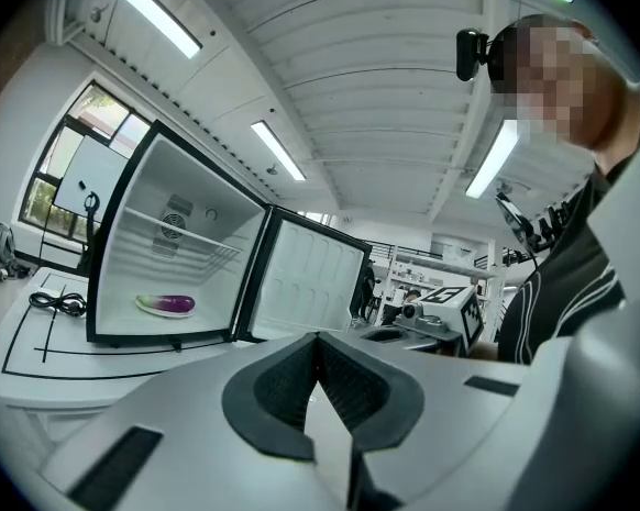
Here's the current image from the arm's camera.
eggplant in view	yep
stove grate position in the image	can't see any stove grate
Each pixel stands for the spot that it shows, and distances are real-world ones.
d(the point at 315,265, the point at 343,295)	6.8 in
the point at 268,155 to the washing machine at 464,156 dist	not in the image
